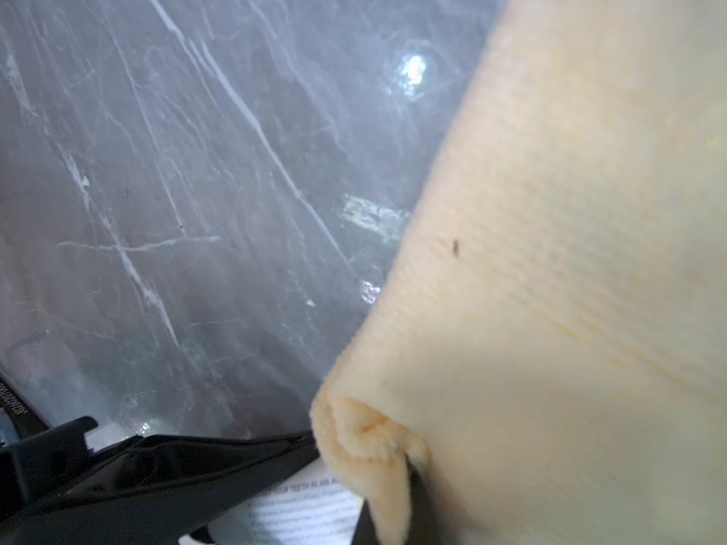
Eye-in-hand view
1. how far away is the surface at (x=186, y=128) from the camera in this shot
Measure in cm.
The camera is 14.3 centimetres from the surface at (x=186, y=128).
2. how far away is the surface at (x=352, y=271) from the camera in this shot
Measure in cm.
The camera is 11.8 centimetres from the surface at (x=352, y=271).
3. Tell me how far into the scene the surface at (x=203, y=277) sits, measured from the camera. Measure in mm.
158 millimetres from the camera.
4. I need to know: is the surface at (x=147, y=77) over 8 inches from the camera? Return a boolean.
False
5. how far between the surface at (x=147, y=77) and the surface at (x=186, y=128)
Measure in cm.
That's roughly 2.6 centimetres.
